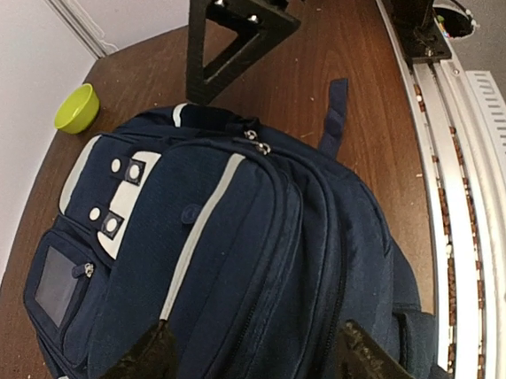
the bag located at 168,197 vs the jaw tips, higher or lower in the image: Higher.
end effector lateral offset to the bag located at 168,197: 0.066 m left.
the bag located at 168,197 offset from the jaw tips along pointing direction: 0.133 m.
